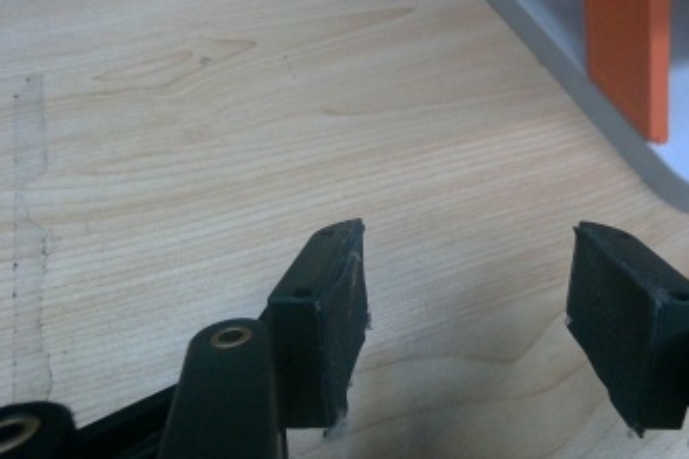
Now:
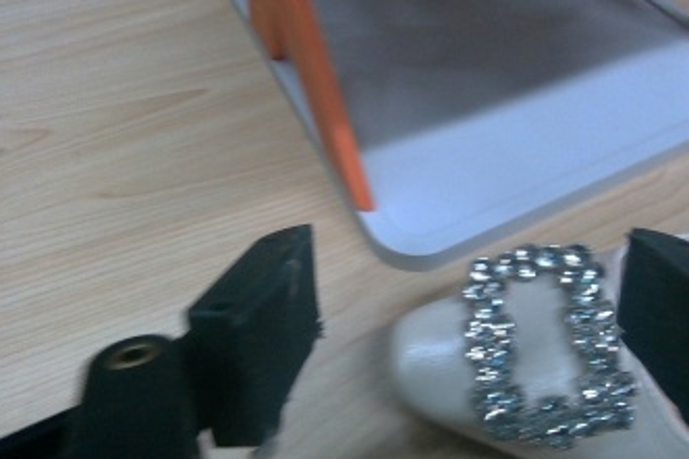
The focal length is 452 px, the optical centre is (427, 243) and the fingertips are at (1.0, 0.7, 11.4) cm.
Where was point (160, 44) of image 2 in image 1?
out of view
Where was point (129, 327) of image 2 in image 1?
[393, 258]
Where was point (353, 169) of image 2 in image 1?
[661, 90]
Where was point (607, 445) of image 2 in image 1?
out of view
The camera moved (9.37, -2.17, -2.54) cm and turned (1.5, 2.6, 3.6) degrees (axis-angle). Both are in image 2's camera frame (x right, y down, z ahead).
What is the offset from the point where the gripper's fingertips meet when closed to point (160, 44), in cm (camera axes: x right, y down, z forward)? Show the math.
Same point in image 1: out of view, so can't triangulate
Depth by eye ≈ 25.3 cm
Right of the camera ≈ -15.1 cm
Down from the camera ≈ -11.3 cm
Offset = (right, down, depth) − fingertips = (-15.1, -11.3, 25.3) − (1.0, 0.7, 11.4) = (-16.1, -12.0, 13.9) cm
Between the fingers? no
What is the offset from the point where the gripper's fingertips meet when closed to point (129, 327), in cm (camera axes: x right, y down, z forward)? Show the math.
Same point in image 1: (393, 258)
Lens distortion: small
Corrected for the turn = (393, 258) rotated by (-1.5, -2.6, -3.6) degrees = (374, 273)
Parallax in x = 374 − 129 = 245 px
Pixels from centre = 374 − 427 = -53 px
Depth = (focal length × move right − pixels from centre × move ahead) ÷ parallax = (452 × 9.37 − (-53) × (-2.54)) ÷ 245 = (4235.24 − 134.62) ÷ 245 = 4100.62 ÷ 245 = 16.7 cm
Right of the camera = (x − centre x) × depth ÷ focal length = (129 − 427) × 16.7 ÷ 452 = -11.0 cm
Down from the camera = (y − centre y) × depth ÷ focal length = (327 − 243) × 16.7 ÷ 452 = 3.1 cm
Offset = (right, down, depth) − fingertips = (-11.0, 3.1, 16.7) − (1.0, 0.7, 11.4) = (-12.0, 2.4, 5.3) cm
Between the fingers? no
